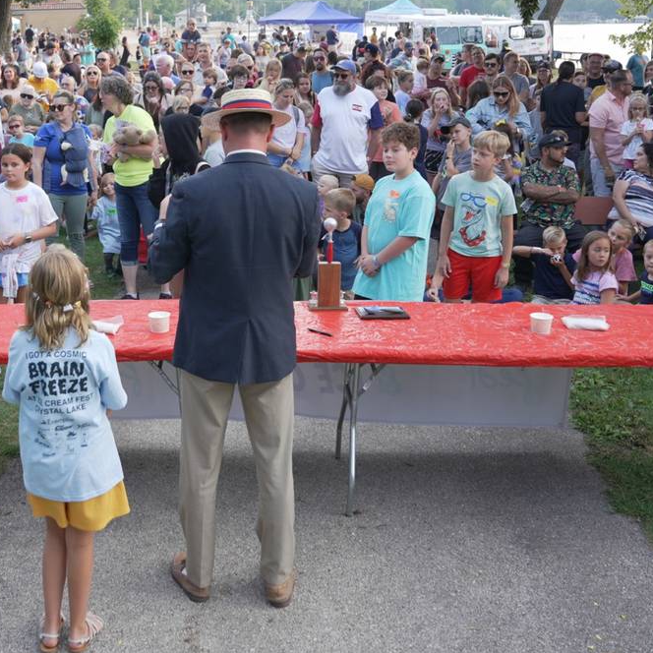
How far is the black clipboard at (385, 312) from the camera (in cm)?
485.9
